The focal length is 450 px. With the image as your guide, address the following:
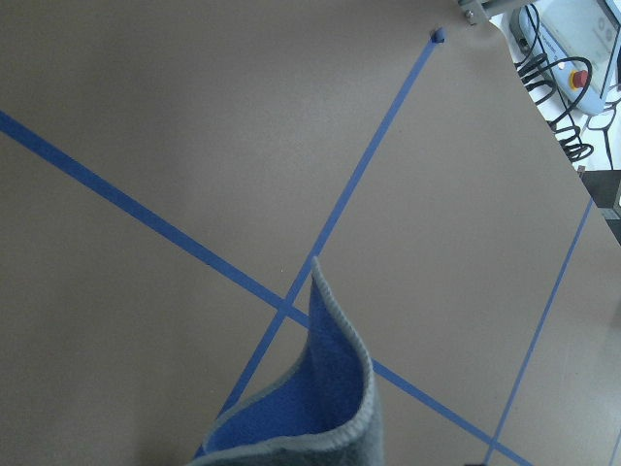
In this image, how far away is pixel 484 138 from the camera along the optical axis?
0.54 m

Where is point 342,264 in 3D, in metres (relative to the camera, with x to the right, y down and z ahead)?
(0.029, 0.027, 0.426)

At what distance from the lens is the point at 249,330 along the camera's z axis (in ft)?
1.23

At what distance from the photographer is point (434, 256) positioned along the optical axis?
0.50 metres

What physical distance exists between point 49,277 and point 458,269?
414 mm

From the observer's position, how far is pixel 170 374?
340 mm

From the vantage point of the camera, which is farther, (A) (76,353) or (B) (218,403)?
(B) (218,403)

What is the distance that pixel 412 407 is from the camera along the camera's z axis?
49.8 centimetres

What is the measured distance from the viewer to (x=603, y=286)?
2.450 feet

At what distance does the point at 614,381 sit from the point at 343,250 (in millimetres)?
684

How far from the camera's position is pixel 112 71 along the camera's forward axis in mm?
302

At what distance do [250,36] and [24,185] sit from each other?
7.76 inches

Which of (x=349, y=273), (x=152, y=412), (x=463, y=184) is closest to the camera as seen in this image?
(x=152, y=412)

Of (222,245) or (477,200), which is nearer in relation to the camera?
(222,245)

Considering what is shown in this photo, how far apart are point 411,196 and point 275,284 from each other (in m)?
0.18

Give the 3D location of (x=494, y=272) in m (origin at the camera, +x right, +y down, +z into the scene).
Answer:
(0.230, 0.046, 0.567)

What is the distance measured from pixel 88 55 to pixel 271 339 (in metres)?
0.25

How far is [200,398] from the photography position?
355 mm

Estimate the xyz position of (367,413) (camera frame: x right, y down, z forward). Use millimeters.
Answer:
(18, 58, 148)

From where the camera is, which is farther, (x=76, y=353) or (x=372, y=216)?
(x=372, y=216)

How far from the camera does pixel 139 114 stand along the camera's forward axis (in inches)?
12.34

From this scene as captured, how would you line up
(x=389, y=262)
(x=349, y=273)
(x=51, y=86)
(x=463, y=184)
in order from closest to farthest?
(x=51, y=86), (x=349, y=273), (x=389, y=262), (x=463, y=184)

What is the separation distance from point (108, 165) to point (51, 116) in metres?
0.04
